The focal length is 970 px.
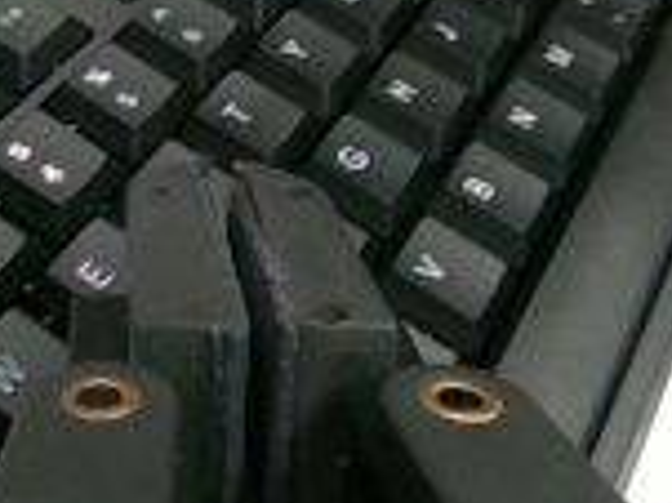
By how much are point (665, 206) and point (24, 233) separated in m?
0.105

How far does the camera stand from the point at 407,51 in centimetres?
17.5

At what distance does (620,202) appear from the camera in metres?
0.171

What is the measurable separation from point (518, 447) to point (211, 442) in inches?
0.90

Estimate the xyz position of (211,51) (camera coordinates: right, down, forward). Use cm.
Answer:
(-2.1, -3.3, 15.9)

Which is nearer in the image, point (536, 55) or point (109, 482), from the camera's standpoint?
point (109, 482)

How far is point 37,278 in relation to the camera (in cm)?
13.3

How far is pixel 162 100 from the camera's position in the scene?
0.495 feet

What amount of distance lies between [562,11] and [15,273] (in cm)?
11.7

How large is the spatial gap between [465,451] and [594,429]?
8.7 cm

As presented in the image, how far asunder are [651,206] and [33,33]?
106 millimetres

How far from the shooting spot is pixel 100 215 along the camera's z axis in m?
0.141

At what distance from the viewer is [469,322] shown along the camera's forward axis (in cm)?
14.7

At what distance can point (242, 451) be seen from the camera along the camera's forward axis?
3.06 inches

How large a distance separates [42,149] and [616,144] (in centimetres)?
9.8

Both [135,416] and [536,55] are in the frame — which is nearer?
[135,416]

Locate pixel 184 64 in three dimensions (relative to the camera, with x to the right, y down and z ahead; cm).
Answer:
(-2.5, -3.1, 15.9)

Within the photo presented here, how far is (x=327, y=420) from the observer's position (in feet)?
0.252

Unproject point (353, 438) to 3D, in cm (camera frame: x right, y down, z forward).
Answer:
(0.1, 1.4, 7.4)

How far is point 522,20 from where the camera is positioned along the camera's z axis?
0.190m
